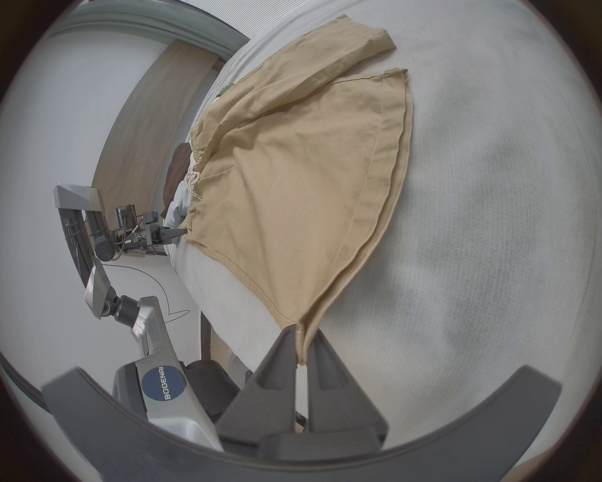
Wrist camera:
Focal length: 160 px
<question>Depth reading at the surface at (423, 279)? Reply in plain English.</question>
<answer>8 cm.</answer>
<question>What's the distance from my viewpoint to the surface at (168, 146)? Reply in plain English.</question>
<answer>Maybe 70 cm.</answer>
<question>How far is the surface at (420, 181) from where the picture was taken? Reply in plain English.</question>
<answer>The depth is 9 cm.</answer>
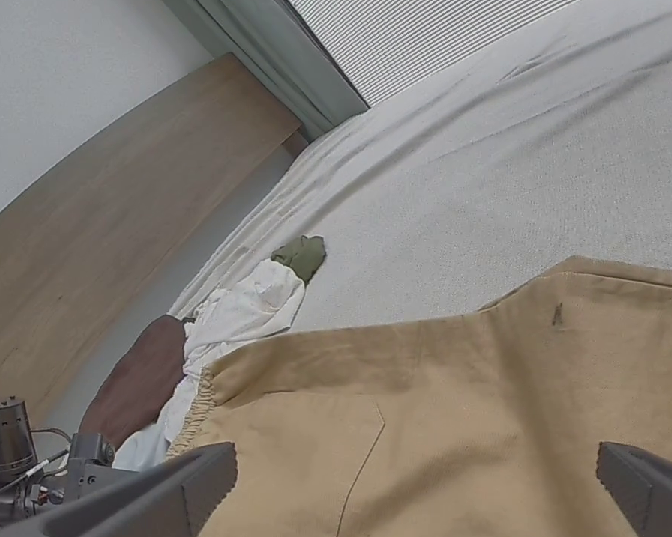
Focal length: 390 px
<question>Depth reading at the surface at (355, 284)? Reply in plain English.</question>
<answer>41 cm.</answer>
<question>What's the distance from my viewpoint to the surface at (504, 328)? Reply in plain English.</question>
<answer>Maybe 19 cm.</answer>
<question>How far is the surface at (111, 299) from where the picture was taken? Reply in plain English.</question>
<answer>The depth is 93 cm.</answer>
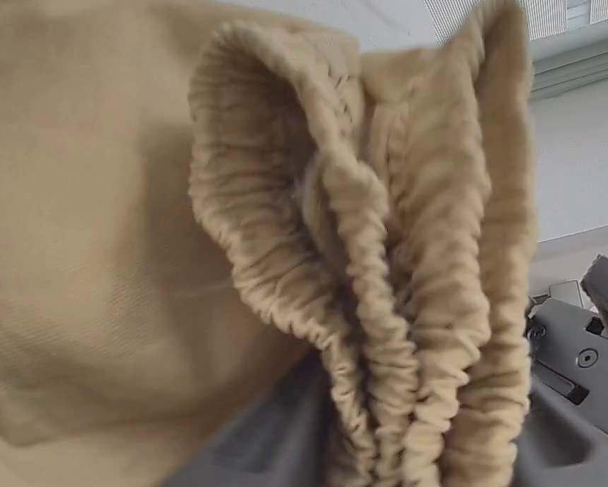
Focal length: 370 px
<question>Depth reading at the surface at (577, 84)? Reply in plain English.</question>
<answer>138 cm.</answer>
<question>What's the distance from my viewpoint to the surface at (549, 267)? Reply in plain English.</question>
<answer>Maybe 201 cm.</answer>
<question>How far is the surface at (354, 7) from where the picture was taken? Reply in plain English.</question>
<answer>The depth is 46 cm.</answer>
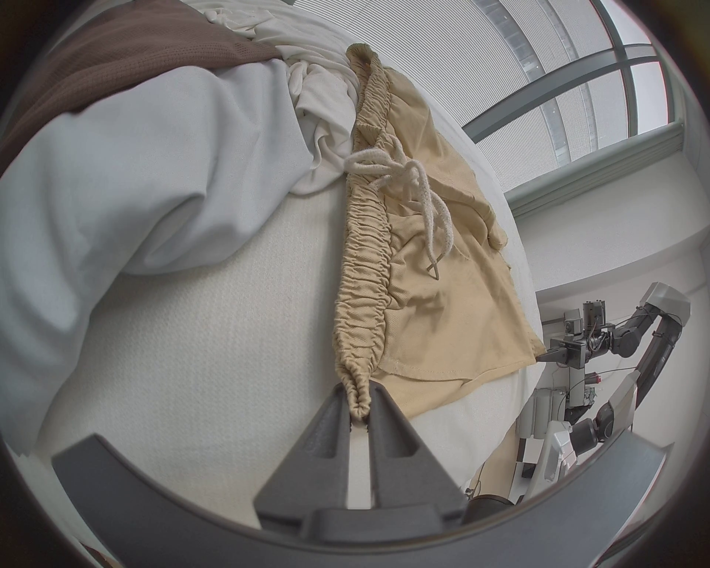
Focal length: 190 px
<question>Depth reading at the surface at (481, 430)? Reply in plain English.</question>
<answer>18 cm.</answer>
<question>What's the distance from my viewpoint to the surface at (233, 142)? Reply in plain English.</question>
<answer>Maybe 6 cm.</answer>
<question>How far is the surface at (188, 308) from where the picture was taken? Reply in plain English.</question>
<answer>The depth is 7 cm.</answer>
